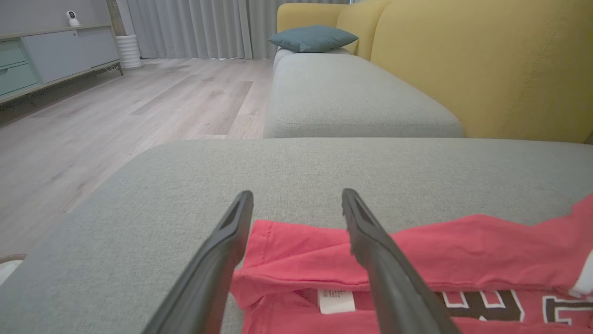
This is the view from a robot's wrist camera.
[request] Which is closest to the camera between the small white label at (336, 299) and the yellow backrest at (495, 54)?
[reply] the small white label
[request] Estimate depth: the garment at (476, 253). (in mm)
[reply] around 185 mm
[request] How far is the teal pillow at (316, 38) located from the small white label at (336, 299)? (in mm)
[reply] around 1665 mm
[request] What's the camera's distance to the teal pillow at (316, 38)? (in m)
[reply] around 1.487 m
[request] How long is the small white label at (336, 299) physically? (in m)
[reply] around 0.026 m
